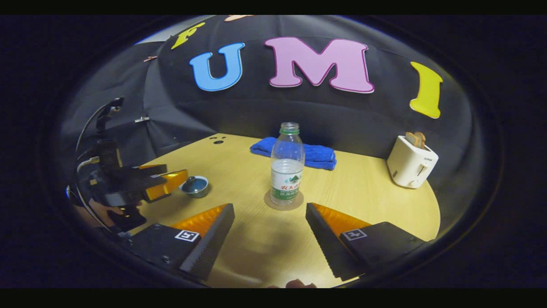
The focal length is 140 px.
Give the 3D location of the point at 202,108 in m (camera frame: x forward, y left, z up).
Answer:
(0.654, 0.407, 0.309)

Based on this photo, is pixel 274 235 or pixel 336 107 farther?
pixel 336 107

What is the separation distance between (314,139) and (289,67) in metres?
0.384

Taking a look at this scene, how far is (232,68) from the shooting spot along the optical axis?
1.513ft

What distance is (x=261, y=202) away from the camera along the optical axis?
306mm

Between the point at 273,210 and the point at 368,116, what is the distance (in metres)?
0.502

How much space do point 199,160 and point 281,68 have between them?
0.535 meters

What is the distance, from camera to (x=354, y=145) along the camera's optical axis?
0.528m

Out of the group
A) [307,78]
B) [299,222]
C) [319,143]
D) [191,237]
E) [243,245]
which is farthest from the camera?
[319,143]

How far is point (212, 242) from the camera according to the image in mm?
68

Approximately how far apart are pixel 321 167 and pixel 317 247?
0.322 m

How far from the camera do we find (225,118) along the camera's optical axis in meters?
0.683

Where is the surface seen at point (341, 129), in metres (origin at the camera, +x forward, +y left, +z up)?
(0.506, -0.287, 0.120)

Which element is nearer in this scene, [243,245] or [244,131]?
[243,245]

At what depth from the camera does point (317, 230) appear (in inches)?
3.97

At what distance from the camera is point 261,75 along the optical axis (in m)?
0.462

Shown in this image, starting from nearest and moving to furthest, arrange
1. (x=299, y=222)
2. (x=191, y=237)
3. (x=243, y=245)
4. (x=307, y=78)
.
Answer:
(x=191, y=237) < (x=243, y=245) < (x=299, y=222) < (x=307, y=78)

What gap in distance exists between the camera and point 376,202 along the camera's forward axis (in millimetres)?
260

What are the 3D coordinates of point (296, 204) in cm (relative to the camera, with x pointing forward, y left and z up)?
(29.6, -5.6, -13.5)

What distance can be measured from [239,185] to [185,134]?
0.650m

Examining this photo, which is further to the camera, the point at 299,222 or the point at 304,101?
the point at 304,101

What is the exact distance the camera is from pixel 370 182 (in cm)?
34.9

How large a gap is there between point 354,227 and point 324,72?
50.8 cm
